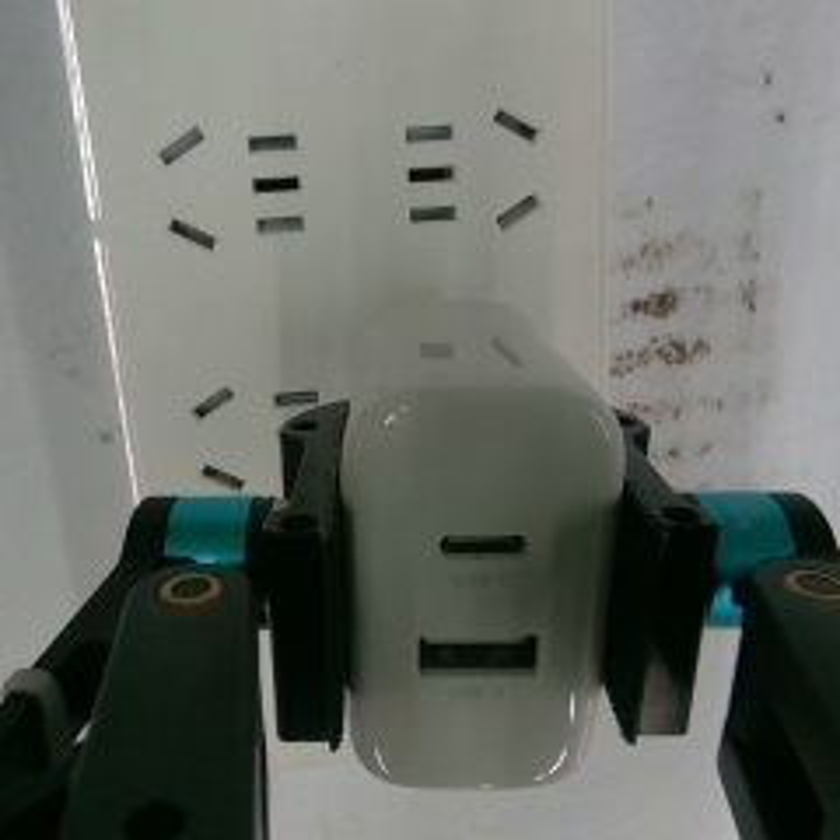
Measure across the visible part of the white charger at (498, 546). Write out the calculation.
Actual size ≈ 2.9 cm
Edge pixels: (351, 546), (610, 546)
Size in the image = 610 − 351 = 259 px
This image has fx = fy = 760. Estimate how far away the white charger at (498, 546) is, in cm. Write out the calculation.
Depth = focal length × actual size / size in the image = 760 × 2.9 / 259 = 8.5 cm
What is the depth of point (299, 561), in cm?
7.8
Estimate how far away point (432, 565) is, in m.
0.085
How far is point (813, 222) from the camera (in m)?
0.160
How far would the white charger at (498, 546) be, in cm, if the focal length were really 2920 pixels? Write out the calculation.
Depth = focal length × actual size / size in the image = 2920 × 2.9 / 259 = 32.7 cm
